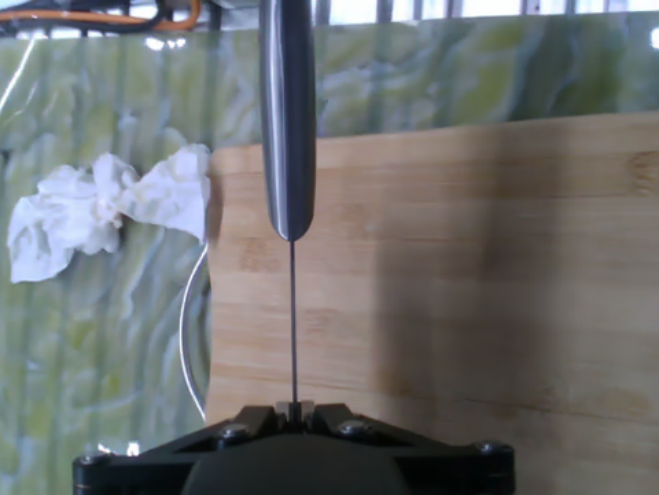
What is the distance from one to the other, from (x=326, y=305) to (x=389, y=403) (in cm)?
6.3

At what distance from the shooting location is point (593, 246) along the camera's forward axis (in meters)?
0.294

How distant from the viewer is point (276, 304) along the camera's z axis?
14.49 inches

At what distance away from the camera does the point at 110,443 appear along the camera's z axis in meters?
0.449

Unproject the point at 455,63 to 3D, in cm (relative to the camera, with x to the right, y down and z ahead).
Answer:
(6.8, -10.0, 34.0)

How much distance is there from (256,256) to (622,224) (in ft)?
0.649

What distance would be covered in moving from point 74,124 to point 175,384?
0.211 m

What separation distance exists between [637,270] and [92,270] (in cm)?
36.0

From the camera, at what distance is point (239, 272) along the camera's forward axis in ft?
1.246

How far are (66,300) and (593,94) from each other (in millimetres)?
386

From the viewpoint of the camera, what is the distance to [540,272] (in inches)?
11.96

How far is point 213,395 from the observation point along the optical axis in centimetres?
38.7

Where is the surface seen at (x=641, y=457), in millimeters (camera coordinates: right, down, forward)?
(139, 93, 284)

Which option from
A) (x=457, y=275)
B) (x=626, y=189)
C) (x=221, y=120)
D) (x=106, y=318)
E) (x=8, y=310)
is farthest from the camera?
(x=8, y=310)

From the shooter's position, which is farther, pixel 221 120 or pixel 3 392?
pixel 3 392

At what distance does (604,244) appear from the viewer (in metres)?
0.292

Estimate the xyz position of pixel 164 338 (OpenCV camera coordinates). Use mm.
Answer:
(-115, 64, 429)

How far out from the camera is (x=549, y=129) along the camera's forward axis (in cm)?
30.3

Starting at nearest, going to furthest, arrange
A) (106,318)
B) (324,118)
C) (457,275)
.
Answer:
(457,275) → (324,118) → (106,318)

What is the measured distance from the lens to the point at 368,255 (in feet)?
1.124

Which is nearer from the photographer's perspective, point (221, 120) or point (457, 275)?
point (457, 275)

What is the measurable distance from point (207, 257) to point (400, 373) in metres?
0.141
